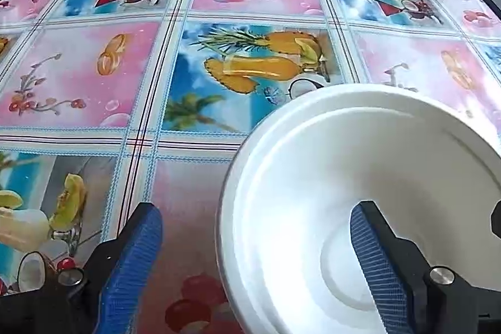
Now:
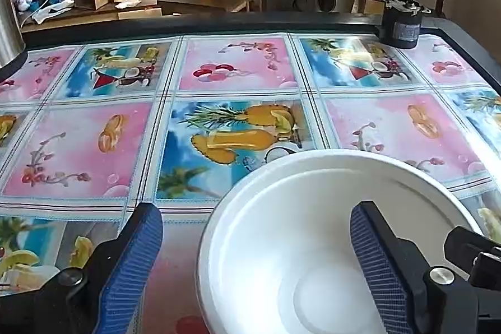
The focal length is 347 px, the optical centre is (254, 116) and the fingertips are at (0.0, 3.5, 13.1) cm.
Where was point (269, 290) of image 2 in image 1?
[294, 249]
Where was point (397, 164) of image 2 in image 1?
[450, 109]
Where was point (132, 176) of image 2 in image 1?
[134, 103]
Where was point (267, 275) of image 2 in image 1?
[292, 230]
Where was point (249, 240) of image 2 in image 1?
[273, 188]
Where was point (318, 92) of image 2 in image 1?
[346, 24]
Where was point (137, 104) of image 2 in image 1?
[143, 23]
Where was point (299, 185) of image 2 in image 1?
[332, 124]
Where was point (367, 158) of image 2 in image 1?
[412, 98]
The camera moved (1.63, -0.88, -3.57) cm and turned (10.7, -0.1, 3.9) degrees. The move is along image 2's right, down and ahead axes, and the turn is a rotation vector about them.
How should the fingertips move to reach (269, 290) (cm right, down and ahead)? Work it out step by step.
Same point in image 1: (294, 249)
Lens distortion: noticeable, but triangulation still works here
With the camera's turn undone = (294, 249) rotated by (-10.7, 0.1, -3.9) degrees = (311, 327)
Shift in x = 311 - 269 = 42 px
Pixels from centre = 311 - 254 = 57 px
Depth = (focal length × move right - pixels from centre × move ahead) / shift = (347 × 1.63 - 57 × (-3.57)) / 42 = (565.61 - (-203.49)) / 42 = 769.1 / 42 = 18.3 cm
Right of the camera ≈ 0.9 cm
Down from the camera ≈ 10.1 cm
Offset = (right, down, depth) - fingertips = (0.9, 10.1, 18.3) - (0.0, 3.5, 13.1) = (0.9, 6.6, 5.2) cm
Between the fingers? no
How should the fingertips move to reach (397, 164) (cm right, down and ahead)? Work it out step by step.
Same point in image 1: (450, 109)
Lens distortion: too large to triangulate
Depth by eye ≈ 19.6 cm
Right of the camera ≈ 8.6 cm
Down from the camera ≈ 2.9 cm
Offset = (right, down, depth) - fingertips = (8.6, 2.9, 19.6) - (0.0, 3.5, 13.1) = (8.6, -0.6, 6.5) cm
Between the fingers? no
